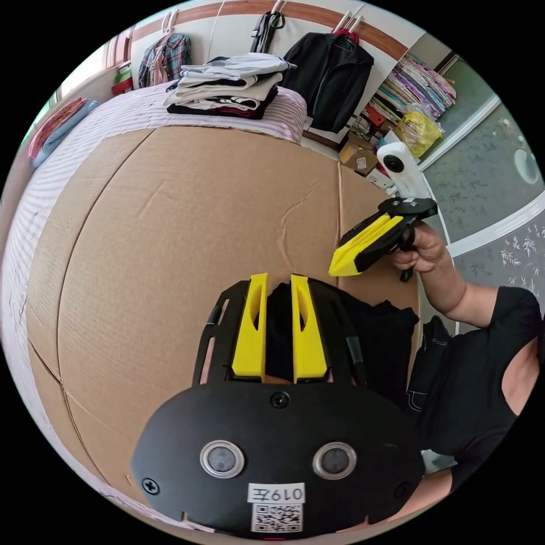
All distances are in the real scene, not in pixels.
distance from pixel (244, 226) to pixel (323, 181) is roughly 24.2 cm
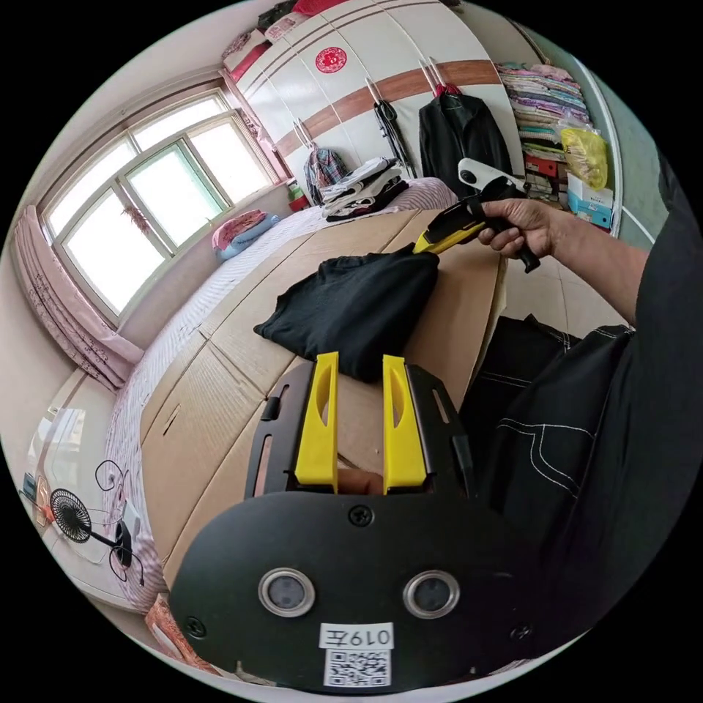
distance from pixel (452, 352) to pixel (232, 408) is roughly 45.2 cm
